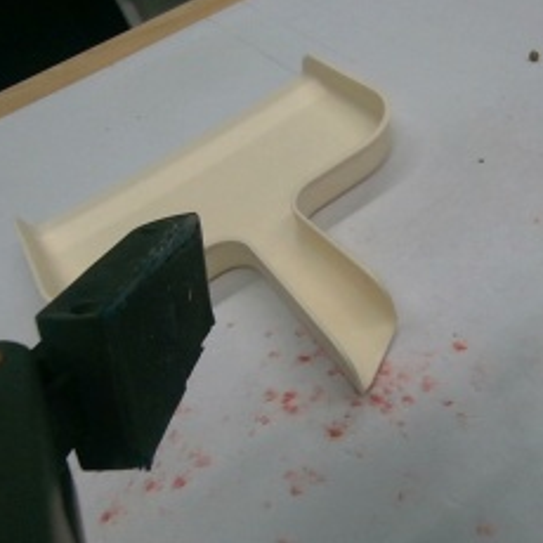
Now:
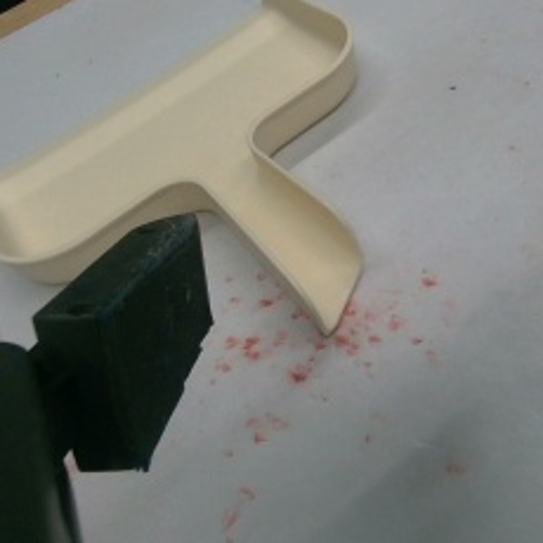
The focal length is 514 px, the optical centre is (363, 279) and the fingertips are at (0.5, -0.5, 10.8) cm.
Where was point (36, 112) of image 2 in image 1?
[88, 163]
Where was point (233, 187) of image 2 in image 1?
[274, 245]
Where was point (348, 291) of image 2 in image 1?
[382, 351]
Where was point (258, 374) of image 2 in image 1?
[296, 428]
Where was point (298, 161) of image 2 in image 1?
[335, 223]
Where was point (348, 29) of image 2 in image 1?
[385, 102]
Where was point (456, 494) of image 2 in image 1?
out of view
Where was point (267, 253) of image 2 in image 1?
[305, 308]
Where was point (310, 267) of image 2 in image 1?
[346, 325]
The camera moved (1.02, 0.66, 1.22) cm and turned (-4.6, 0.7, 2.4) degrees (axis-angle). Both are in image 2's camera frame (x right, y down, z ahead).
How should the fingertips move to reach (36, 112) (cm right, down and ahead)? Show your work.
Match in image 1: (88, 163)
Lens distortion: small
Corrected for the turn = (88, 163) rotated by (4.6, -0.7, -2.4) degrees = (68, 130)
Disparity in x = 68 - 36 = 32 px
Pixels from centre = 68 - 363 = -295 px
Depth = (focal length · move right - pixels from centre · move ahead) / disparity = (514 · 1.02 - (-295) · 1.22) / 32 = (524.28 - (-359.9)) / 32 = 884.18 / 32 = 27.6 cm
Right of the camera ≈ -17.8 cm
Down from the camera ≈ -9.1 cm
Offset = (right, down, depth) - fingertips = (-17.8, -9.1, 27.6) - (0.5, -0.5, 10.8) = (-18.3, -8.6, 16.8) cm
Between the fingers? no
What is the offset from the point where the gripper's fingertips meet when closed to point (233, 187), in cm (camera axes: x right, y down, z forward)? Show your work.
Match in image 1: (274, 245)
Lens distortion: small
Corrected for the turn = (274, 245) rotated by (4.6, -0.7, -2.4) degrees = (265, 207)
Disparity in x = 265 - 233 = 32 px
Pixels from centre = 265 - 363 = -98 px
Depth = (focal length · move right - pixels from centre · move ahead) / disparity = (514 · 1.02 - (-98) · 1.22) / 32 = (524.28 - (-119.56)) / 32 = 643.84 / 32 = 20.1 cm
Right of the camera = (x - centre x) · depth / focal length = (233 - 363) · 20.1 / 514 = -5.1 cm
Down from the camera = (y - centre y) · depth / focal length = (187 - 279) · 20.1 / 514 = -3.6 cm
Offset = (right, down, depth) - fingertips = (-5.1, -3.6, 20.1) - (0.5, -0.5, 10.8) = (-5.6, -3.1, 9.3) cm
Between the fingers? no
